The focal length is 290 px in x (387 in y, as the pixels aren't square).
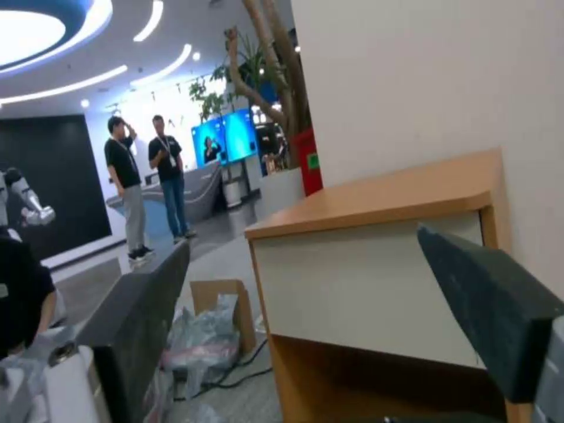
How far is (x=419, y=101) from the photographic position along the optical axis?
2.158ft

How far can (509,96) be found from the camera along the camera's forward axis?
0.57 metres

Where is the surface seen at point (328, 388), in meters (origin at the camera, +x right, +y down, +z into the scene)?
(0.113, 0.326, 0.715)

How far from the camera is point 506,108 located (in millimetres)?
572

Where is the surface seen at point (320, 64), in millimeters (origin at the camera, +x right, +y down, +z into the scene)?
(102, -306, 784)

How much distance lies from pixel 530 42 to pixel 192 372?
3.711ft

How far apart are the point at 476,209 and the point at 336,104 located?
0.51 metres

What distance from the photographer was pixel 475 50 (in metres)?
0.58

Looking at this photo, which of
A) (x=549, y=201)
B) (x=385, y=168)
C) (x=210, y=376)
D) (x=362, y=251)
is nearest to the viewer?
(x=362, y=251)

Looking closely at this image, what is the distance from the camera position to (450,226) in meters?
0.34

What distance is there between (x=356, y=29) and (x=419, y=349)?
57.5 centimetres

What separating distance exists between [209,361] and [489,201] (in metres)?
0.95

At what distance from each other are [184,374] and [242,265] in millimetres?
1252

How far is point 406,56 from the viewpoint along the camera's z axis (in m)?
0.66

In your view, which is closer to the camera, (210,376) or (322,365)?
(322,365)

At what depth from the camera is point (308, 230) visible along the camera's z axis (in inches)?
17.92

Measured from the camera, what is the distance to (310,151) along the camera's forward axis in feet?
3.31

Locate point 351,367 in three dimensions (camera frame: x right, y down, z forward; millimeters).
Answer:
(187, 315, 782)

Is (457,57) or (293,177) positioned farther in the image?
(293,177)

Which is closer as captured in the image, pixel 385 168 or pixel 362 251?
pixel 362 251

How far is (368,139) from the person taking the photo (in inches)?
29.25

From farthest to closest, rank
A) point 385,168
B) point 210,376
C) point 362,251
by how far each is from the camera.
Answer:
point 210,376, point 385,168, point 362,251
